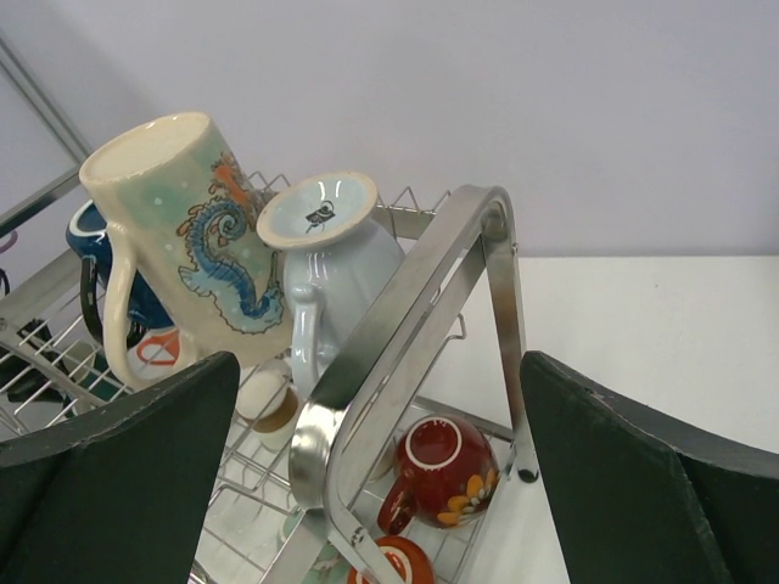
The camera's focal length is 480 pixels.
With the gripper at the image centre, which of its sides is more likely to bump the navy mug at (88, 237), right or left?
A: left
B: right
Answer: A
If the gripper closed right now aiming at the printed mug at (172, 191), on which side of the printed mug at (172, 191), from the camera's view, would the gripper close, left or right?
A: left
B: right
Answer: B
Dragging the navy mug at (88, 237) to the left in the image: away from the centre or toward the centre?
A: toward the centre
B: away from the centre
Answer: B
